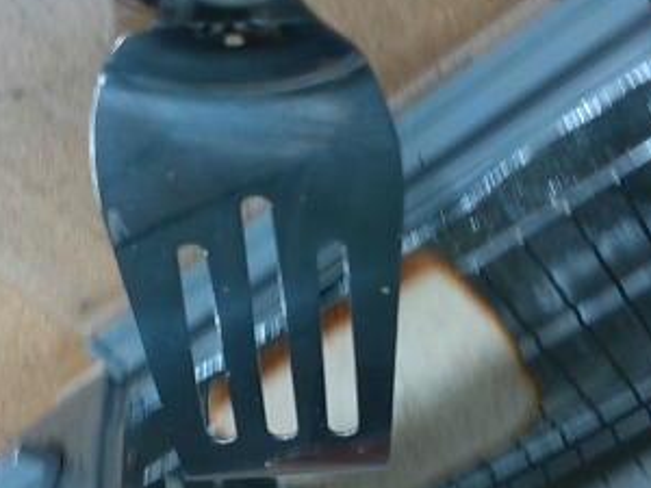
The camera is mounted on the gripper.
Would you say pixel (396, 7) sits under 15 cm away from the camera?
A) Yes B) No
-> B) No
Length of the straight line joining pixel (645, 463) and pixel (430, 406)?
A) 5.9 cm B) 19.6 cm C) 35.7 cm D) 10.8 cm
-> B) 19.6 cm
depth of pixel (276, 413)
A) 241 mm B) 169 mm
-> A) 241 mm
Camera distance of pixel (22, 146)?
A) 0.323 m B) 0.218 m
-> A) 0.323 m
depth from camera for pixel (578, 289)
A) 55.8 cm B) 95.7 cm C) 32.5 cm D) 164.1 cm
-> C) 32.5 cm
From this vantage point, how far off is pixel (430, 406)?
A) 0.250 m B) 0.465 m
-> A) 0.250 m
